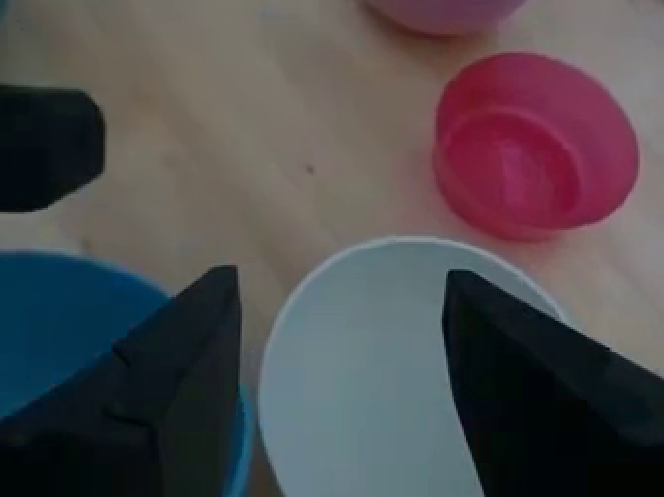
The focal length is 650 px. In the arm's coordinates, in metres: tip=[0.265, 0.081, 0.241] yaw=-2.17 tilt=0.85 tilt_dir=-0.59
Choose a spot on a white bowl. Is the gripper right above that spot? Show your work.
White bowl: pixel (399, 375)
Spot straight below the gripper: (299, 445)
Offset right in the picture ≈ 0.056 m
Offset up in the picture ≈ 0.042 m
Picture right, in the arm's axes = (cos(yaw), sin(yaw)) = (cos(-2.17), sin(-2.17)) = (-0.564, -0.826)
Picture up, in the arm's axes = (-sin(yaw), cos(yaw)) = (0.826, -0.564)
Move = offset right × picture right + offset up × picture up = 0.056 × (-0.564, -0.826) + 0.042 × (0.826, -0.564) = (0.003, -0.070) m
Target = tip + move = (0.265, 0.081) + (0.003, -0.070) = (0.268, 0.011) m
Length of the move = √(0.003² + (-0.070)²) = 0.070 m
Lined up (within 0.02 m)? 0.070 ≥ 0.02, so no
